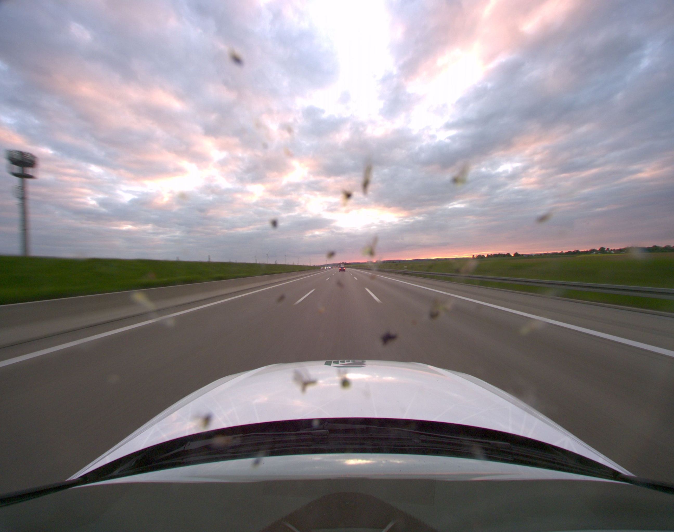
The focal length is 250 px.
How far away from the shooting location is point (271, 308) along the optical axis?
9.11m

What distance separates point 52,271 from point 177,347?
35378 millimetres

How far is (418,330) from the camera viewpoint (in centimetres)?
572

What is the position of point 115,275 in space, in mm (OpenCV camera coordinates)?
(-29779, 1399, 33143)

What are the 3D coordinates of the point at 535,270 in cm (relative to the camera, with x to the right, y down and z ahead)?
(1198, 38, 1562)

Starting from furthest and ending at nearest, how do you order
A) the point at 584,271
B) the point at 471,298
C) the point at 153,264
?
the point at 153,264, the point at 584,271, the point at 471,298

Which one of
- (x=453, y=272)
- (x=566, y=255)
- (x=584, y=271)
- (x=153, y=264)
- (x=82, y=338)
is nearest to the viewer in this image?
(x=82, y=338)

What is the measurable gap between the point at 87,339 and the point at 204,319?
8.26ft

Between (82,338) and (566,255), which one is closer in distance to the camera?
(82,338)

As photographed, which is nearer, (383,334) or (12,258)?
(383,334)

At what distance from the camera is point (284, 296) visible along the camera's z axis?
1313cm

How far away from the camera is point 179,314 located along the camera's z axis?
8.41 meters

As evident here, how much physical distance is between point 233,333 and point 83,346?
275 centimetres

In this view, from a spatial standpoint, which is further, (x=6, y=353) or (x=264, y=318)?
(x=264, y=318)

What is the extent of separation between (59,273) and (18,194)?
2713 inches

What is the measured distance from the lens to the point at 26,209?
217 feet

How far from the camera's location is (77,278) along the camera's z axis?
92.8 feet

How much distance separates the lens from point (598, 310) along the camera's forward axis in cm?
758

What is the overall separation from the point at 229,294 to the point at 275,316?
7.90m

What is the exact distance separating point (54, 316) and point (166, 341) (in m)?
3.34

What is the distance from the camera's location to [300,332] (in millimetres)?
5782

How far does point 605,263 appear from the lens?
38.3 feet

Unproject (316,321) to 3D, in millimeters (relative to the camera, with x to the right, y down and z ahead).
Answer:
(-693, 1541, 6921)
